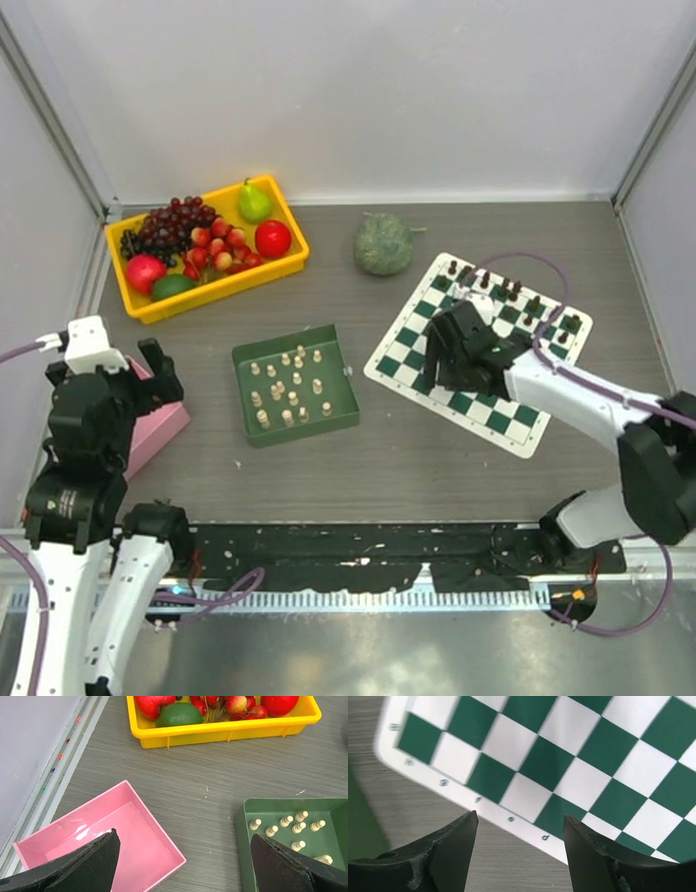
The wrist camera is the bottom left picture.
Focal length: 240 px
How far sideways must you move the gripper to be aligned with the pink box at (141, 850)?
Close to 7.7 centimeters to the left.

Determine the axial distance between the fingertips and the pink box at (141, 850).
I'd say 11.0 centimeters.

